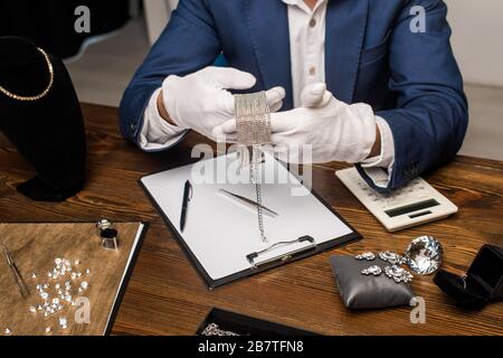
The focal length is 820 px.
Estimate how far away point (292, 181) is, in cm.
130.9
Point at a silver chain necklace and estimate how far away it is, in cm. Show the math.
Position in the image: (253, 140)
Opposite edges: (250, 94), (264, 242)
Apparent size = √((264 - 250)² + (242 - 94)²) = 149 px
Physical size ≈ 21.2 cm
Distance from the camera = focal length · physical size / apparent size = 820 · 21.2 / 149 = 116.7 cm
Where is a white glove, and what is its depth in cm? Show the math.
Position in the image: (321, 129)
Opposite edges: (218, 129), (375, 129)
Apparent size = 375 - 218 = 157 px
Physical size ≈ 23.0 cm
Distance from the camera = focal length · physical size / apparent size = 820 · 23.0 / 157 = 120.1 cm
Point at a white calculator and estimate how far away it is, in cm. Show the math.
Position in the image: (399, 200)
Opposite edges: (335, 173), (456, 212)
Apparent size = √((456 - 335)² + (212 - 173)²) = 127 px
Physical size ≈ 19.1 cm
Distance from the camera = focal length · physical size / apparent size = 820 · 19.1 / 127 = 123.3 cm
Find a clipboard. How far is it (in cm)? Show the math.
Position in the image: (236, 224)
Opposite edges: (146, 195), (359, 237)
Apparent size = √((359 - 146)² + (237 - 195)²) = 217 px
Physical size ≈ 32.1 cm
Distance from the camera = focal length · physical size / apparent size = 820 · 32.1 / 217 = 121.3 cm
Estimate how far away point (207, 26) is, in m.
1.599
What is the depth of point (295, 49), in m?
1.580
